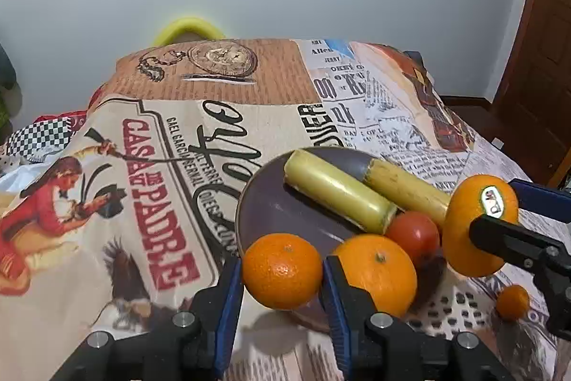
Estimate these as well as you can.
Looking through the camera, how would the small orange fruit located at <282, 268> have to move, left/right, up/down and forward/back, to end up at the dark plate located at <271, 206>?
0.4 inches left, 0.6 inches up, 6.1 inches forward.
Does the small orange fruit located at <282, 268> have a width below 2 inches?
Yes.
